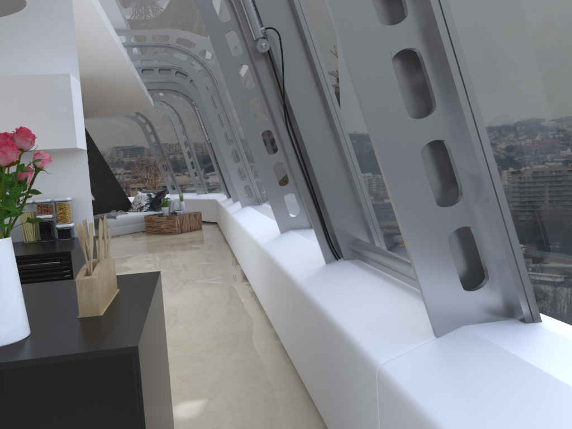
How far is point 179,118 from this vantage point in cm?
1293

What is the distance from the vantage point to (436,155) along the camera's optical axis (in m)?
1.66

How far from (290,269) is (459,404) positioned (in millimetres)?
1937

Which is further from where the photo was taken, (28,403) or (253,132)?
(253,132)

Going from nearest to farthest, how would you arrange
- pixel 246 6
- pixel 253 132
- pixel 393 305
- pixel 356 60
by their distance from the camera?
pixel 356 60 < pixel 393 305 < pixel 246 6 < pixel 253 132

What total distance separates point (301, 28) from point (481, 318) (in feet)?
5.90

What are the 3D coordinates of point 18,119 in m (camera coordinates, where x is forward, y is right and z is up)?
(3.40, -1.84, 0.65)

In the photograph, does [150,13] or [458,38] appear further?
[150,13]

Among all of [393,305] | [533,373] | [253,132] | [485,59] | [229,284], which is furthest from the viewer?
[229,284]

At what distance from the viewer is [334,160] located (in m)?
2.82

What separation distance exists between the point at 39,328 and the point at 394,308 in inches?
50.0

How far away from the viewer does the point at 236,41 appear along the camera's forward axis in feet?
15.7

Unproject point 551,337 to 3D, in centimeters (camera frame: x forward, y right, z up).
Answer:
(148, 80, -37)

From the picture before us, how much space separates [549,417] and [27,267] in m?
2.90

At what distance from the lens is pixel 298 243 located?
12.4 feet

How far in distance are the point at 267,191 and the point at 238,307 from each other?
1.17 meters

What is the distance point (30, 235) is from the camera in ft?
11.9

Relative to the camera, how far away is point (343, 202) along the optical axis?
285 cm

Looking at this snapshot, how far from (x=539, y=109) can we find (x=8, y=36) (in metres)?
3.76

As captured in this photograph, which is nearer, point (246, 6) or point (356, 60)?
point (356, 60)

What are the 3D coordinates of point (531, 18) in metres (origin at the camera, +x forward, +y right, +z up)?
(1.15, 0.57, 0.46)

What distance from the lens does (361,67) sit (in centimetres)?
150

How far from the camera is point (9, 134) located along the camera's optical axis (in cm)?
136
